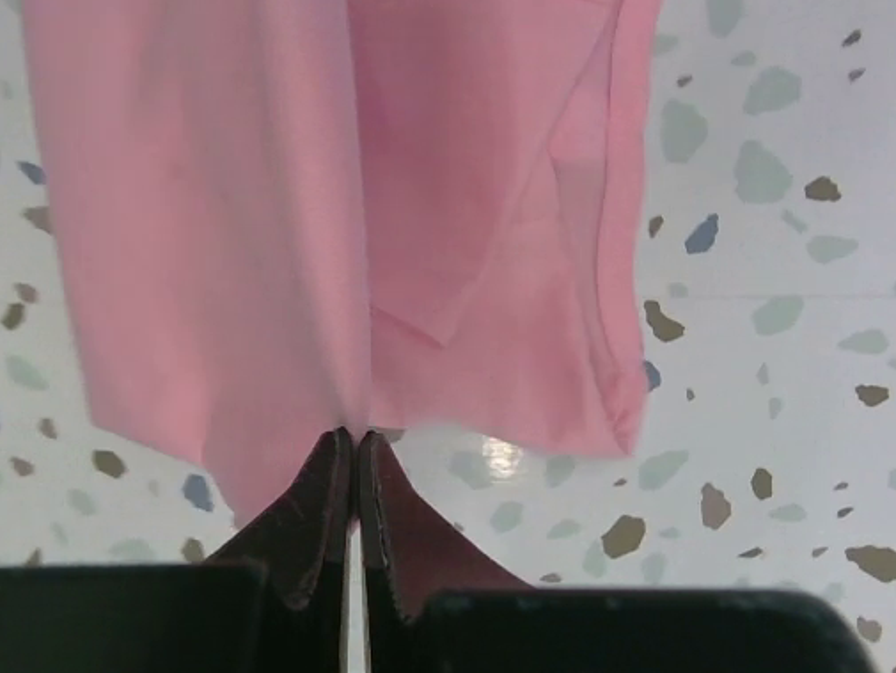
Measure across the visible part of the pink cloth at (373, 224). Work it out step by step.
True size ≈ 22.7 cm
Opposite edges: (54, 224), (637, 224)
Size in pixels = 637 - 54 = 583 px
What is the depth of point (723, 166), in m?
0.250
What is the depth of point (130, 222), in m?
0.273
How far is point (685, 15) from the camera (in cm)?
23.8
